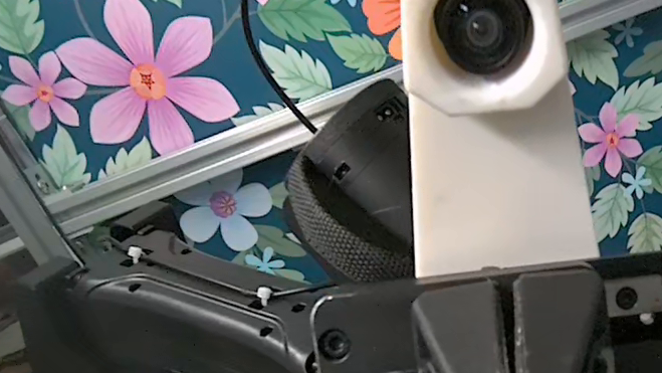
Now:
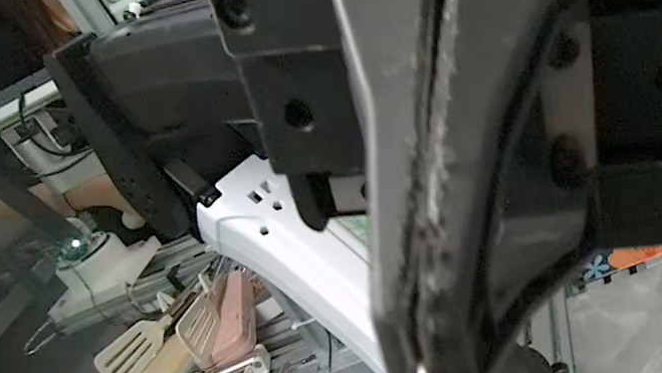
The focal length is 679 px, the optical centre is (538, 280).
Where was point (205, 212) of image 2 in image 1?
out of view
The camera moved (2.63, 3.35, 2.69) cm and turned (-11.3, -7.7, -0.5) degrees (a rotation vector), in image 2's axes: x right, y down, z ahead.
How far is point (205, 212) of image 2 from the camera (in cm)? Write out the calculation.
Same point in image 1: out of view, so can't triangulate
Estimated depth ≈ 43.3 cm
